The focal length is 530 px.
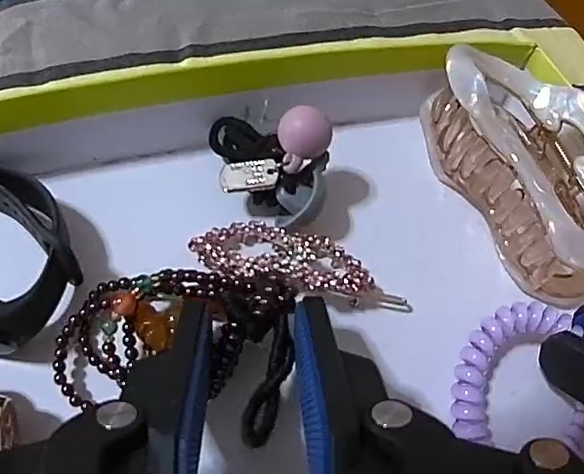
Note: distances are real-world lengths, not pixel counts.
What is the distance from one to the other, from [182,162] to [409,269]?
0.254ft

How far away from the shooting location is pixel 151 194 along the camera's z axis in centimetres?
15.2

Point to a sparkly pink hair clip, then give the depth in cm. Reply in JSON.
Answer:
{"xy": [285, 258], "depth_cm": 14.2}

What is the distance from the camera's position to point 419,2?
236 mm

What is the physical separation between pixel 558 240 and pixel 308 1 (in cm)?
15.3

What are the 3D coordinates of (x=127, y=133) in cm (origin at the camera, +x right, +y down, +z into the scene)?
(-4.9, -3.1, 14.9)

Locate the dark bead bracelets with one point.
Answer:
[95,341]

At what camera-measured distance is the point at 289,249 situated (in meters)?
0.143

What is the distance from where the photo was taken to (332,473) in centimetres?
7.4

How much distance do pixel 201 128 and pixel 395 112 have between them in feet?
0.238

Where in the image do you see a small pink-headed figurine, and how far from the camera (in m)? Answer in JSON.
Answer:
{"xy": [299, 145], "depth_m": 0.138}

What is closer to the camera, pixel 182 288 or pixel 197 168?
pixel 182 288

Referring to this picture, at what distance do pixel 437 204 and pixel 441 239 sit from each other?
0.044 ft

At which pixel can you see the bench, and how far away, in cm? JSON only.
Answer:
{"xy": [86, 36], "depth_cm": 18.5}

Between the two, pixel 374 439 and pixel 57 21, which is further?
pixel 57 21

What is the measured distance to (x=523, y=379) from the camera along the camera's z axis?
0.473 feet

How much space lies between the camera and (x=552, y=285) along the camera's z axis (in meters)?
0.150

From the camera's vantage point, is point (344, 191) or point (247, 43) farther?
point (247, 43)

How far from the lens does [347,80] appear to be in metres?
0.166

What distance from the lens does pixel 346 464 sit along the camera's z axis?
7.6 cm

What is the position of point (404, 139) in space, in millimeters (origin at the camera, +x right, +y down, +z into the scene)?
(41, -35, 184)
